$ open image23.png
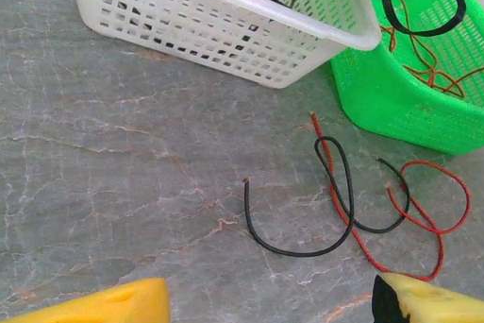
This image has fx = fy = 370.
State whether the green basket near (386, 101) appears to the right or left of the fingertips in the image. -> right
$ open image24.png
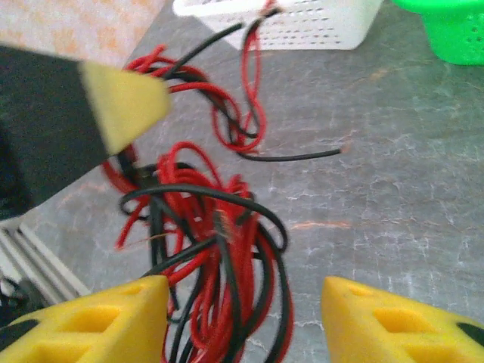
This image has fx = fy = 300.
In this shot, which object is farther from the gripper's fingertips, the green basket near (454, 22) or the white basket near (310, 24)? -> white basket
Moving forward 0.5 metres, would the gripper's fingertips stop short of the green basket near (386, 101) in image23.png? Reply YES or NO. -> NO.
